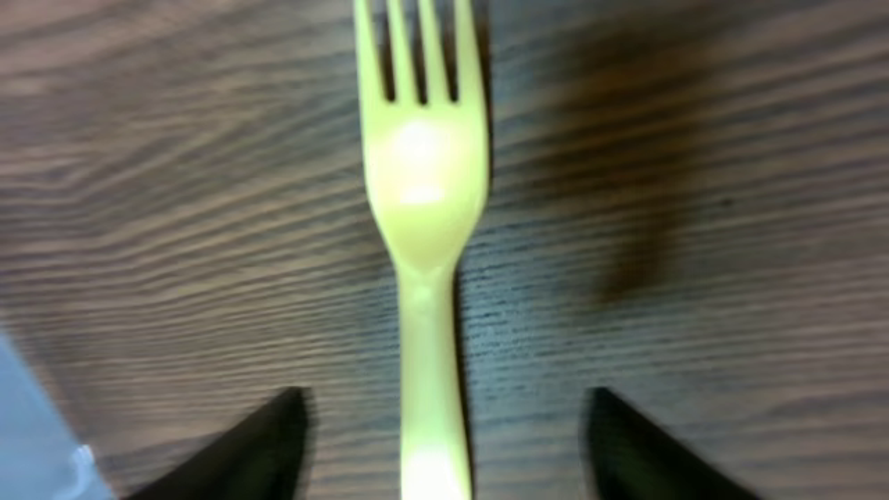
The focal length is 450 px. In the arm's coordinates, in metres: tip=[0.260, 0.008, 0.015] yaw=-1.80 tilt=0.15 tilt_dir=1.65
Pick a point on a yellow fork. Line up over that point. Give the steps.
Yellow fork: at (424, 138)
Going straight down, the gripper lands at: (451, 354)
Gap right in the image ≈ -0.006 m
Gap up in the image ≈ 0.054 m
Image right, in the arm's axes = (cos(yaw), sin(yaw)) = (cos(-1.80), sin(-1.80)) = (-0.227, -0.974)
Image up, in the arm's axes = (-sin(yaw), cos(yaw)) = (0.974, -0.227)
Move = gap right × image right + gap up × image up = -0.006 × (-0.227, -0.974) + 0.054 × (0.974, -0.227) = (0.054, -0.006) m
Target = tip + move = (0.260, 0.008) + (0.054, -0.006) = (0.314, 0.002) m
Distance to move = √(0.054² + (-0.006)²) = 0.054 m
Lined up already (within 0.02 m)? 0.054 ≥ 0.02, so no
